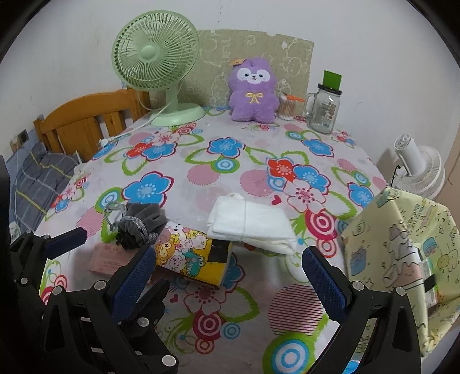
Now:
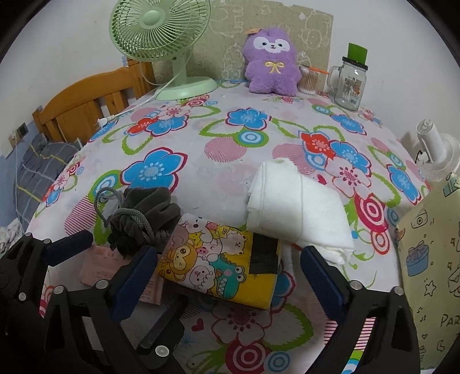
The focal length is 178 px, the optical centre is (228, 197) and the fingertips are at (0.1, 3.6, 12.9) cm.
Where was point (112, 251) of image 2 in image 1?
[117, 246]
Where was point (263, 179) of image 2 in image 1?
[217, 205]
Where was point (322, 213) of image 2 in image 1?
[263, 226]
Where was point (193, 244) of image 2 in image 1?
[173, 241]
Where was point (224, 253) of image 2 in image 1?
[193, 247]
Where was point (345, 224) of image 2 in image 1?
[288, 234]
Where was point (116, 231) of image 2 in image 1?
[121, 232]
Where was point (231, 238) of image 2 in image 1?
[198, 238]
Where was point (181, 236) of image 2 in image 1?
[166, 235]
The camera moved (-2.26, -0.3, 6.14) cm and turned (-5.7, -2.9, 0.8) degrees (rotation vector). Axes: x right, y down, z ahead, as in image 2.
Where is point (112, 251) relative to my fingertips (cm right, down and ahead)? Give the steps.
Match in image 1: (117, 246)
Lens distortion: too large to triangulate
Depth ≈ 11.1 cm
Right of the camera ≈ -8.9 cm
Down from the camera ≈ 4.1 cm
From the fingertips = (right, down, depth) − fingertips = (-8.9, 4.1, 11.1) − (0.1, 3.6, 12.9) = (-9.0, 0.5, -1.8) cm
Between the fingers? no
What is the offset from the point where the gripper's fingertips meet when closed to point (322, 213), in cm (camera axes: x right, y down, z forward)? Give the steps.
Match in image 1: (263, 226)
Lens distortion: too large to triangulate
Depth ≈ 11.5 cm
Right of the camera ≈ 6.8 cm
Down from the camera ≈ 1.1 cm
From the fingertips = (right, down, depth) − fingertips = (6.8, 1.1, 11.5) − (0.1, 3.6, 12.9) = (6.7, -2.5, -1.4) cm
Between the fingers? no
